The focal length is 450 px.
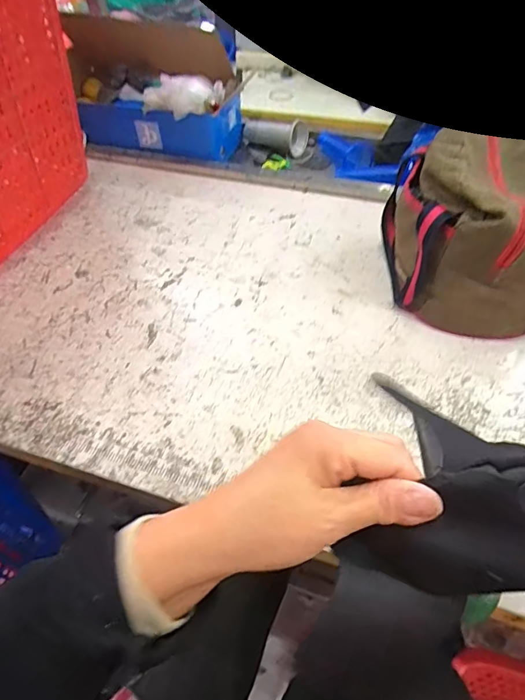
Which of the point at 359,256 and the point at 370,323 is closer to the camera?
the point at 370,323

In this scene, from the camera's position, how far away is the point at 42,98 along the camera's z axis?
611 mm

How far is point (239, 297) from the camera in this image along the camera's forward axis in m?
0.597

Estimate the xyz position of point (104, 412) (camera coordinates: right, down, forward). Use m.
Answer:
(-0.174, 0.069, 0.493)

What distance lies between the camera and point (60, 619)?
227 millimetres

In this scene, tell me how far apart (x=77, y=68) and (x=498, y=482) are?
0.956 m

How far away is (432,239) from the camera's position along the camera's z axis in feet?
1.576

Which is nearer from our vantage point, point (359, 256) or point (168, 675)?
point (168, 675)

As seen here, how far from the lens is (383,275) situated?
60.9cm

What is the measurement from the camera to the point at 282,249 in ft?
2.142

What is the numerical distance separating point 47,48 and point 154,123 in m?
0.214

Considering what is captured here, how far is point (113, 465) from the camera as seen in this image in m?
0.453

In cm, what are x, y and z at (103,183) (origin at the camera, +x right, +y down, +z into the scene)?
(-28.0, -29.3, 78.7)

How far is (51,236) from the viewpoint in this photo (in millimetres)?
703

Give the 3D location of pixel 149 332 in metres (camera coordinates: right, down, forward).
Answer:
(-0.143, -0.022, 0.567)

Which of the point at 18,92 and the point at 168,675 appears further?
the point at 18,92

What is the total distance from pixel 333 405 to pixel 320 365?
56 mm

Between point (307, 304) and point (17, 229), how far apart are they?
0.453 meters

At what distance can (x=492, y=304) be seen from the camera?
0.496 m

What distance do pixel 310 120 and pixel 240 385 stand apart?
1.997ft

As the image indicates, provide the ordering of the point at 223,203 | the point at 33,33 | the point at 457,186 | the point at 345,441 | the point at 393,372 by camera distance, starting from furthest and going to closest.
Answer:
the point at 223,203, the point at 33,33, the point at 393,372, the point at 457,186, the point at 345,441

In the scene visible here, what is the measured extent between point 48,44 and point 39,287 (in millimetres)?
319

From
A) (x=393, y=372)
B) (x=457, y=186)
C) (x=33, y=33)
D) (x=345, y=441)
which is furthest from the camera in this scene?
(x=33, y=33)
